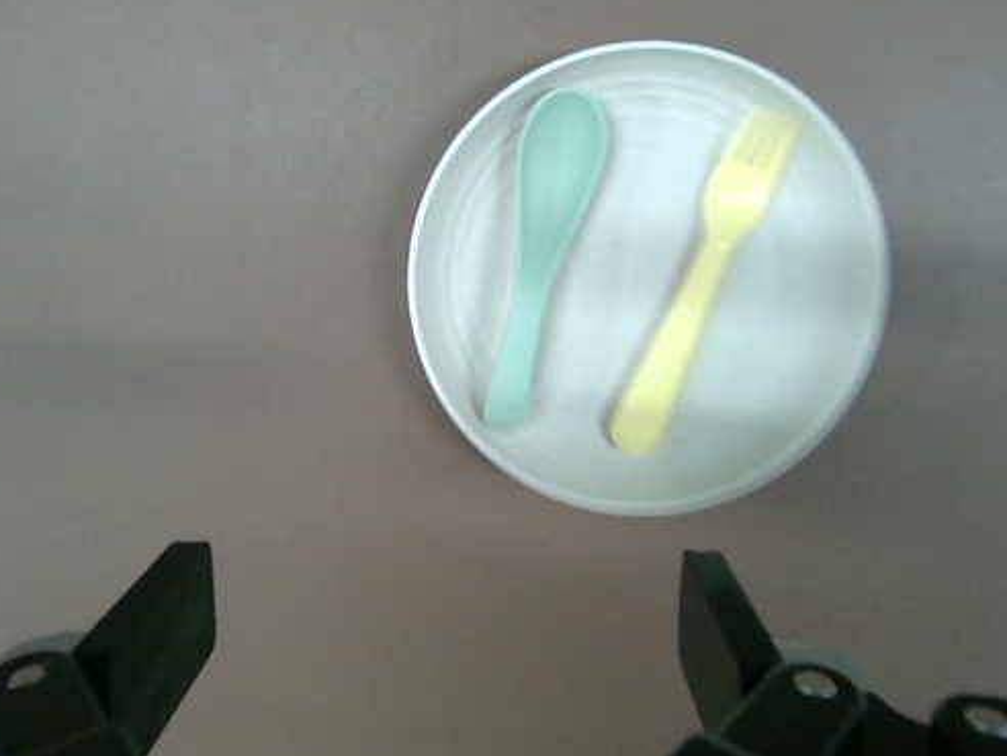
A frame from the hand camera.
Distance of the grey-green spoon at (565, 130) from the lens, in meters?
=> approximately 0.335 m
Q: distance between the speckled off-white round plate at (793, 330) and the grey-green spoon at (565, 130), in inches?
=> approximately 5.3 in
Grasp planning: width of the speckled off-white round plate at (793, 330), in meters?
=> approximately 0.207 m
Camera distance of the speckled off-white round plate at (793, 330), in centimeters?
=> approximately 35.5 cm
